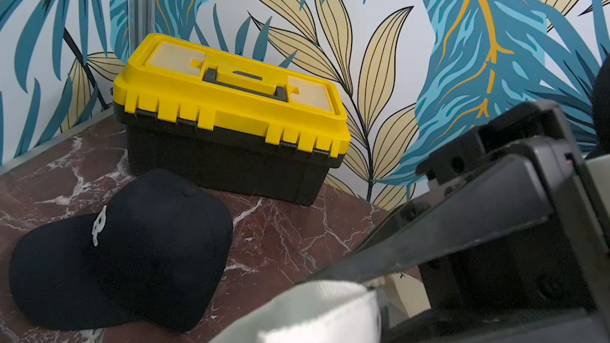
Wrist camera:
How long is the black cap at x=127, y=264 in actual size (millimeters)? Answer: It's about 245 millimeters long.
How far does the black cap at x=127, y=264 sit from the yellow-lidded toolbox at x=241, y=124 (millimeters)? Answer: Best guess: 238 millimeters.
Which is at less depth: the yellow-lidded toolbox at x=241, y=124 or the black cap at x=127, y=264? Answer: It looks like the black cap is nearer.
